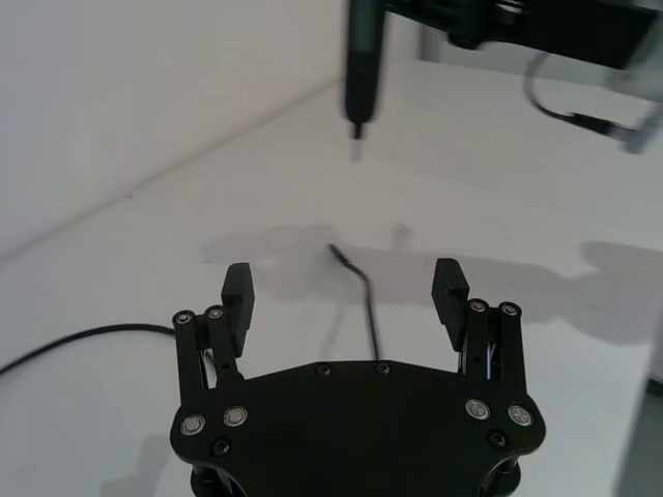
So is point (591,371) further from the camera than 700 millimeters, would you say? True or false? false
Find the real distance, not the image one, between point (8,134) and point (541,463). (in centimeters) about 48.3 centimeters
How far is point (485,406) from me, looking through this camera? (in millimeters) about 100 millimeters
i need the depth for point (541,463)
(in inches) about 9.1 inches
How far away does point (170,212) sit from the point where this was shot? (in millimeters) about 459 millimeters
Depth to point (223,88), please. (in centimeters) about 56.8 centimeters
